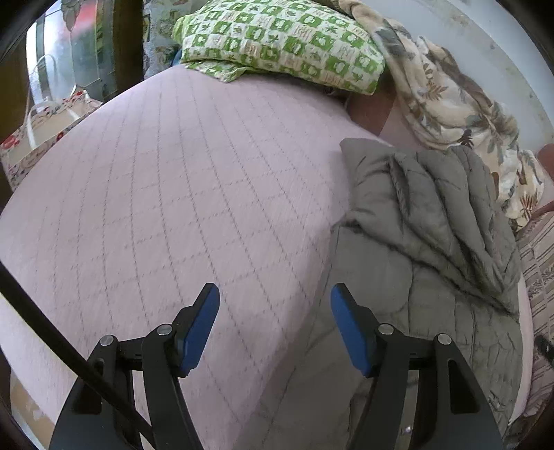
1. By how much does the camera's distance to the spot at (422, 92) exceed its distance to the spot at (194, 218)? Report lengths in centimetres.
12.9cm
2. By how much does the camera's distance to the spot at (424, 101) exceed its distance to the pink mattress located at (156, 208)? Report lengths in centimetres.
14.5cm
3. By how much does the camera's distance to the spot at (312, 198) exceed its distance to the spot at (299, 374)? Report lengths in centimetres.
13.2cm
4. By how much does the camera's distance to the spot at (163, 180) exceed its distance to the spot at (342, 345)? Report lengths in centimetres.
8.2cm
5. If I drew a straight line from the spot at (194, 218) to the pink mattress located at (156, 208), how long would it be? Report lengths in centimetres.
4.6cm
